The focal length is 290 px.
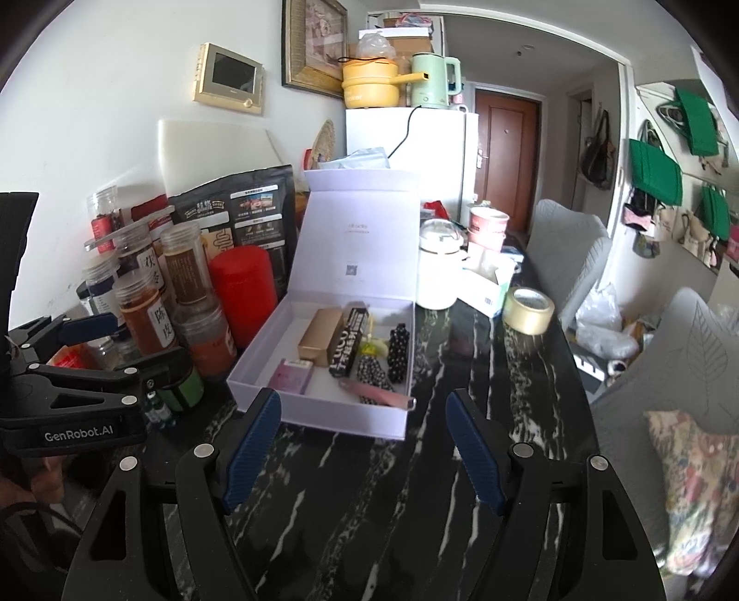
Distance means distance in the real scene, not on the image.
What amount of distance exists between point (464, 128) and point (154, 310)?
1.082 meters

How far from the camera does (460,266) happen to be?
50.4cm

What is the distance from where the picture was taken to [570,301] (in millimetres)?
522

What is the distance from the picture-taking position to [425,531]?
0.717ft

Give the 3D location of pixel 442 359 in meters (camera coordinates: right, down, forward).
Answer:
(0.124, 0.068, 0.430)

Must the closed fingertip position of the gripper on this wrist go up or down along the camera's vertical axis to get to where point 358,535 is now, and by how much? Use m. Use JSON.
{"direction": "down", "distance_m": 0.179}

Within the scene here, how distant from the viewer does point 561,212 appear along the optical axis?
26.86 inches

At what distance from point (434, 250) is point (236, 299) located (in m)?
0.335

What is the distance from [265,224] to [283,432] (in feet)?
1.144

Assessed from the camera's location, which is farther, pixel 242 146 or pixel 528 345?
pixel 242 146

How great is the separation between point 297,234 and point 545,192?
356.2cm

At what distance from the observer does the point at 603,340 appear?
131.3 cm

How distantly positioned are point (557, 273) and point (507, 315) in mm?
291

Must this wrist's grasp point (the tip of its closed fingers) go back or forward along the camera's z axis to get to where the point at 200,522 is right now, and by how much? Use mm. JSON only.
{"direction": "back", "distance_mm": 81}

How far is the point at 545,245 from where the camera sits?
0.734 m

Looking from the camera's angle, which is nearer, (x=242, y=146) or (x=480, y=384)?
(x=480, y=384)

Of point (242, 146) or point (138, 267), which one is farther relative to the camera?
point (242, 146)

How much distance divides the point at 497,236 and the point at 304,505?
56.8cm

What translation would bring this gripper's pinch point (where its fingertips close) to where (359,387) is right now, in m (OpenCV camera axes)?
(-0.007, 0.051, 0.213)

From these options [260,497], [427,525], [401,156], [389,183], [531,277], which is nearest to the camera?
[427,525]

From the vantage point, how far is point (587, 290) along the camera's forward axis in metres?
0.497

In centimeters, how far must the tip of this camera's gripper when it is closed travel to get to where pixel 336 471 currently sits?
20.7

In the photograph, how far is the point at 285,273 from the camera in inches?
20.51

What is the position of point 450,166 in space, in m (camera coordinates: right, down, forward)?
(0.326, -0.560, 0.928)

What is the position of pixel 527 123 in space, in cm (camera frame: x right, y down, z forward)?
(216.5, -254.2, 264.6)

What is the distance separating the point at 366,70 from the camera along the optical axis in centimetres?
75.7

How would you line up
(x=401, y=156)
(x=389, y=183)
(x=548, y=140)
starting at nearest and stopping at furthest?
1. (x=389, y=183)
2. (x=401, y=156)
3. (x=548, y=140)
